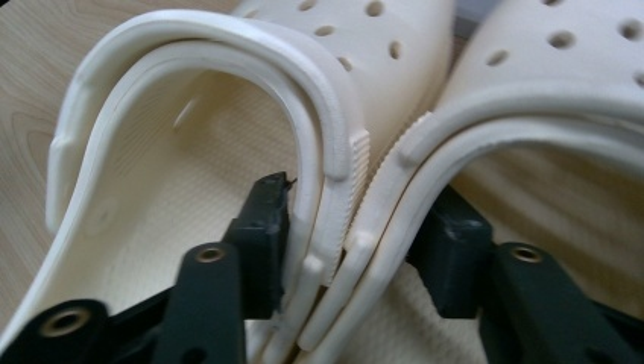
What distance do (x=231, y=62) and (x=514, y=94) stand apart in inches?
2.54

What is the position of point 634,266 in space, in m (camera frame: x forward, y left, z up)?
(0.116, -0.111, -0.030)

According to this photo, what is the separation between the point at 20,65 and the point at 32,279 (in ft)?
0.618

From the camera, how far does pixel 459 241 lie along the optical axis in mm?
69

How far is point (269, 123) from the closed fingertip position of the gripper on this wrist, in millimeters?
88

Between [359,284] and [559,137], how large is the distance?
6.2 cm

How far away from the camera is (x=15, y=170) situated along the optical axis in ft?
0.700

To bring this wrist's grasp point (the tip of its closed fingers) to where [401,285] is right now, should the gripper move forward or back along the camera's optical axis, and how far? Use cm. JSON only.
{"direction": "forward", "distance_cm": 2.7}

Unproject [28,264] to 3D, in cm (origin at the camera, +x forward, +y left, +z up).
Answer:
(18.1, 16.2, -4.6)

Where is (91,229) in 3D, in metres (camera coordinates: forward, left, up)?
(0.126, 0.088, -0.019)

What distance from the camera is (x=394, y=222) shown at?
7.7cm

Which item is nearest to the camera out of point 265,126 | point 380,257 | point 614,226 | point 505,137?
point 505,137

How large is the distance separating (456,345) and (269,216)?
0.085 metres

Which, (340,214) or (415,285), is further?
(415,285)

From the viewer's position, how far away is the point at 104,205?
126 millimetres

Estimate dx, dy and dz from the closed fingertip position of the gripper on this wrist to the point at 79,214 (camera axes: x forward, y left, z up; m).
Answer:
(0.002, 0.093, -0.005)

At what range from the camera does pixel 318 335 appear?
9.0cm

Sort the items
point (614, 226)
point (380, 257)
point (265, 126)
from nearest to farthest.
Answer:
point (380, 257)
point (614, 226)
point (265, 126)

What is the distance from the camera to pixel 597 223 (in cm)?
13.1

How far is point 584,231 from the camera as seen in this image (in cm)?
13.5

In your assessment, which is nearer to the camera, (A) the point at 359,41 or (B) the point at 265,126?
(A) the point at 359,41

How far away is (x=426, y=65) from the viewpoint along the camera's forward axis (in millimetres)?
110

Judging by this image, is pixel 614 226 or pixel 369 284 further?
pixel 614 226

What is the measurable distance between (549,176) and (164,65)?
0.163m

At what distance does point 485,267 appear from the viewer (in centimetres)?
7.1

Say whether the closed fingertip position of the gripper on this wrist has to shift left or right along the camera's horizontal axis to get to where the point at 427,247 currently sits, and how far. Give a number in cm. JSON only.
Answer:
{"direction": "right", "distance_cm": 1.7}

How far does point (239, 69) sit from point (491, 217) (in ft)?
0.408
